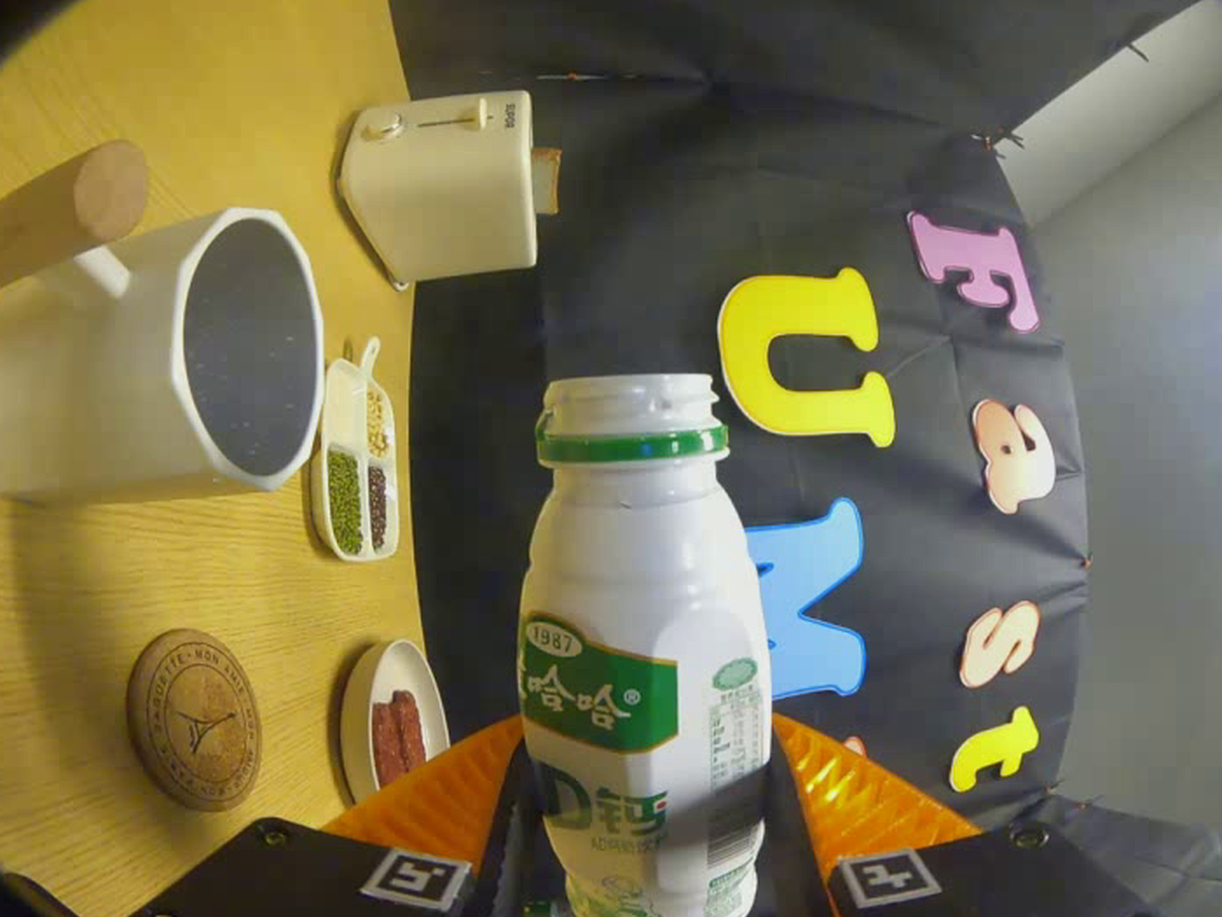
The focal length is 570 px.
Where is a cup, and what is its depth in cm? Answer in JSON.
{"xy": [184, 423], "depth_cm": 8.9}
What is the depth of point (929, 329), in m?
1.020
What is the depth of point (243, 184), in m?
0.249
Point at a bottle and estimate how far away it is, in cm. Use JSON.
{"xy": [641, 662], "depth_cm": 9.3}
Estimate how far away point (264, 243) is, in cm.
12.9
